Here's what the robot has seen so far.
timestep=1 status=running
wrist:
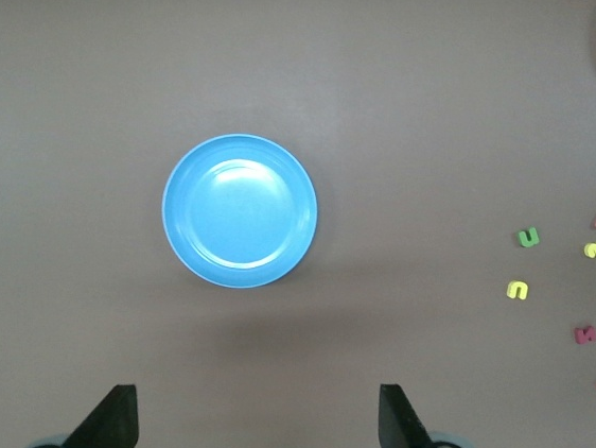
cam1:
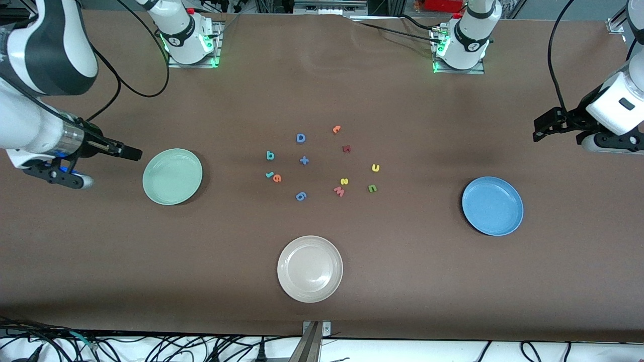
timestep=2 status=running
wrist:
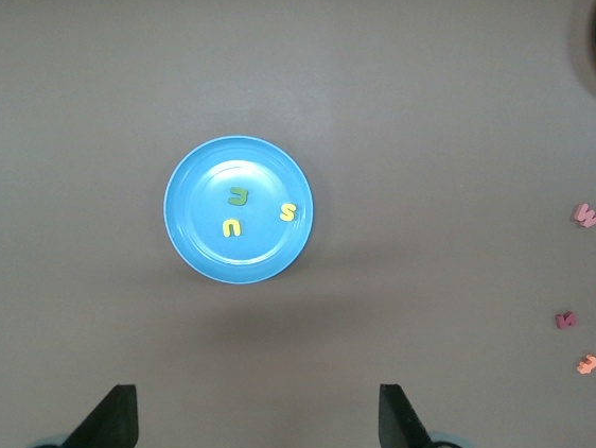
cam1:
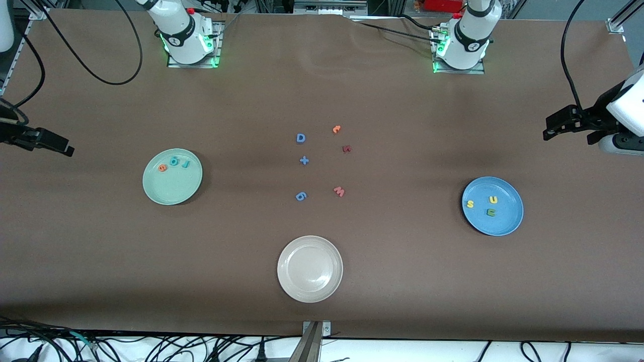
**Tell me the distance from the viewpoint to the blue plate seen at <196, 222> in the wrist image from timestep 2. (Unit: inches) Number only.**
22.0

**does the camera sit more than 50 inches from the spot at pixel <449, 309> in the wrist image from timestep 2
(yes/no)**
no

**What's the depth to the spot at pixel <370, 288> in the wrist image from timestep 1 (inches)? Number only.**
22.2

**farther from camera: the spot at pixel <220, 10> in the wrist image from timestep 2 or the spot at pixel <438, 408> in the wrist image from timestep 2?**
spot at pixel <438, 408> in the wrist image from timestep 2

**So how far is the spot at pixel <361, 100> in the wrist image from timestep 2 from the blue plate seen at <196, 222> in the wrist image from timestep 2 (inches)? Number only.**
10.9

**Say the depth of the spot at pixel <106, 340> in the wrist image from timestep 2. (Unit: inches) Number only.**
22.7

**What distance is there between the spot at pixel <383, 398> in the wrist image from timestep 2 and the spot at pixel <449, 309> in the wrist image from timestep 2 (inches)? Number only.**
19.8

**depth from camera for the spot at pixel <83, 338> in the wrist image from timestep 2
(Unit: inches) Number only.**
22.6

